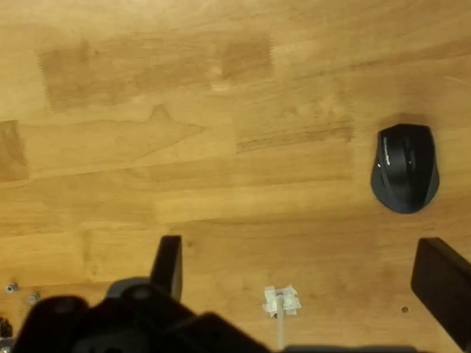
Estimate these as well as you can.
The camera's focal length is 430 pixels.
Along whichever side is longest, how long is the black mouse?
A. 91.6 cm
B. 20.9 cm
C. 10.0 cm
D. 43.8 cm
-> C
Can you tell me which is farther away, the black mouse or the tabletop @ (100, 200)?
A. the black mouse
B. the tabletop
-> B
